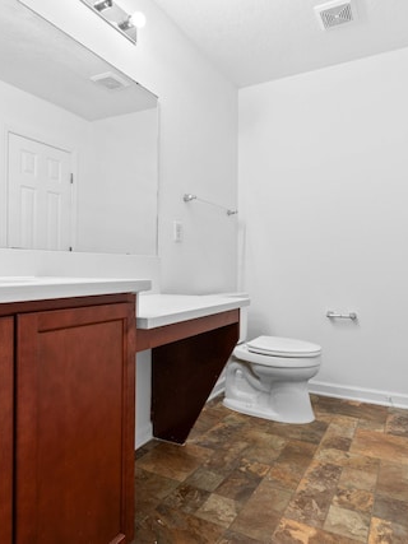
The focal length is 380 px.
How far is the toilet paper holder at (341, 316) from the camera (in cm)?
253.5
